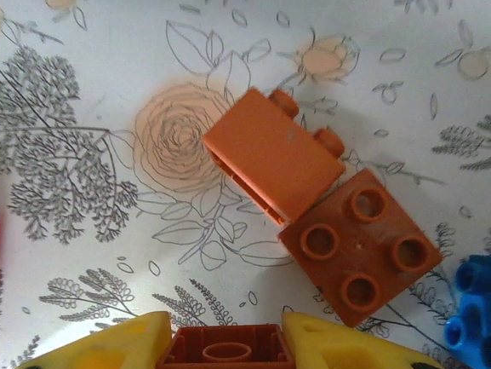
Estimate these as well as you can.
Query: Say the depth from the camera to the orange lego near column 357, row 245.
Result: around 8.9 centimetres
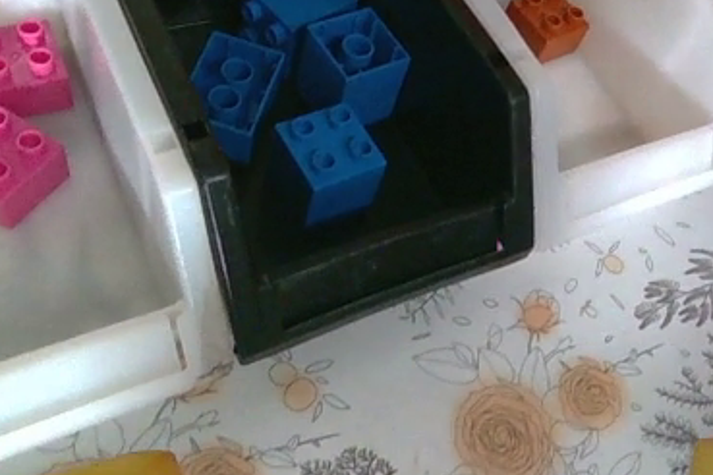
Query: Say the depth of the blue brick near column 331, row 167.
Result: around 27.4 centimetres
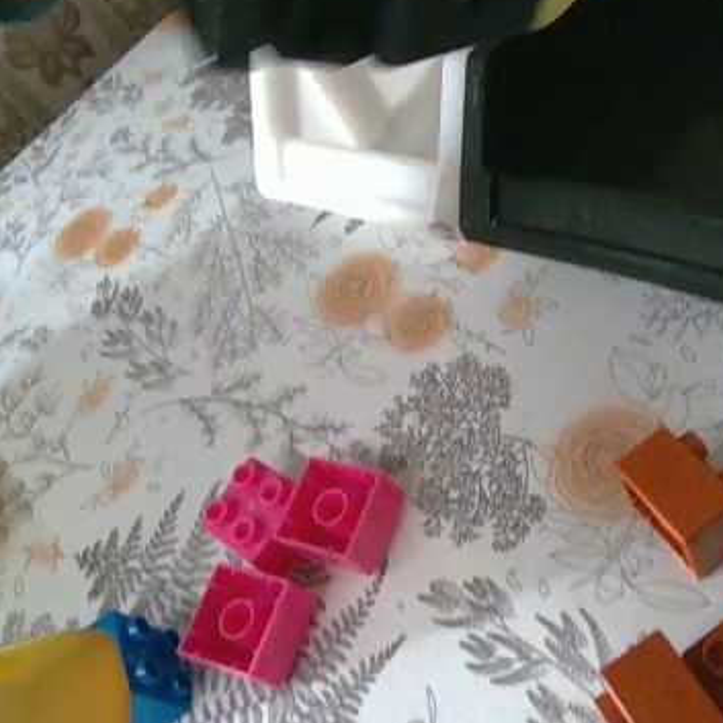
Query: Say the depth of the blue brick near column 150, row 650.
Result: around 26.7 centimetres
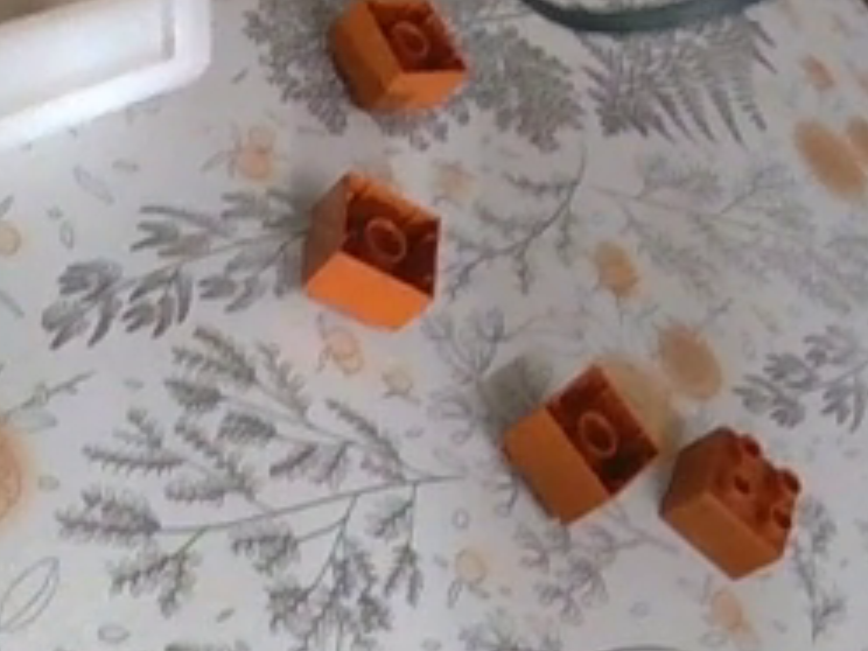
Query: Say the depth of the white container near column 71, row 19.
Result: around 32.4 centimetres
